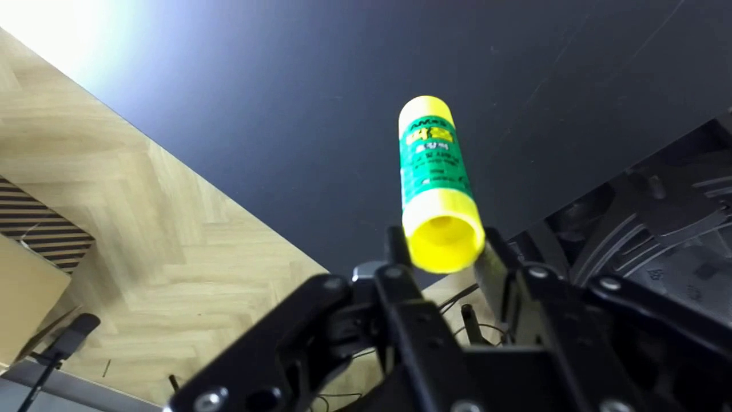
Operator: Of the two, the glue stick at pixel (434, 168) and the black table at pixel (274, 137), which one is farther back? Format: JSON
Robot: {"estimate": "black table"}
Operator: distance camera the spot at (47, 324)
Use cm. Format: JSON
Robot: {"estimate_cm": 148.9}
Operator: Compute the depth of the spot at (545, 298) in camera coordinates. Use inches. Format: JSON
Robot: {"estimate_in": 4.2}
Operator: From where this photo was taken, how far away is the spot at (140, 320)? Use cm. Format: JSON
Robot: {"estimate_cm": 161.7}
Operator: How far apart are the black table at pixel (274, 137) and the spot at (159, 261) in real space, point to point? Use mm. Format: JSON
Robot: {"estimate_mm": 1240}
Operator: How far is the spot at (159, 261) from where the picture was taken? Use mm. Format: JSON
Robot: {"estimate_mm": 1443}
